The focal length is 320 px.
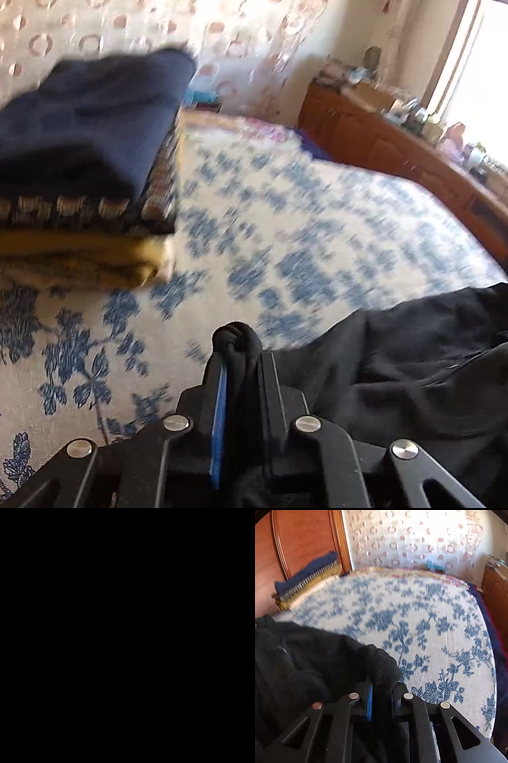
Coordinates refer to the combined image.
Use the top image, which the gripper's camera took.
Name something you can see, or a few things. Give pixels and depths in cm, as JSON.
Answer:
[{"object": "black garment", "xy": [419, 377], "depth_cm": 17.2}]

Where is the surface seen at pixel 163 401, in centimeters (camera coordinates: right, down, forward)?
(-4.4, 7.1, 13.7)

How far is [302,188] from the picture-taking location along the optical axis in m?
0.36

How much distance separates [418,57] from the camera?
1.58 metres

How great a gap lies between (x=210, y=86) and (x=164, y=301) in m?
1.93

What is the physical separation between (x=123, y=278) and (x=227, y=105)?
1989 millimetres

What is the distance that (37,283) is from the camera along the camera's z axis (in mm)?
161

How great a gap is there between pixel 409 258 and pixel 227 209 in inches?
7.88

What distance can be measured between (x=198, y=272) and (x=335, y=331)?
0.10 metres

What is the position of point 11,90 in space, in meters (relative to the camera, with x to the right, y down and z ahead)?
(-1.355, -0.992, 1.228)

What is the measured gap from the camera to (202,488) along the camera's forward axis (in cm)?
5.6

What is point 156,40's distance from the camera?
145.5 centimetres

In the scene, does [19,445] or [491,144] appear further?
[491,144]

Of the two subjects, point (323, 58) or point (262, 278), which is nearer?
point (262, 278)

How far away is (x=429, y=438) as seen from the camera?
5.41 inches

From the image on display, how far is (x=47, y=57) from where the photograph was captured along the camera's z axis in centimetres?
121.9

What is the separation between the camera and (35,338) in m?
0.14

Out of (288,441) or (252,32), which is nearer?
(288,441)
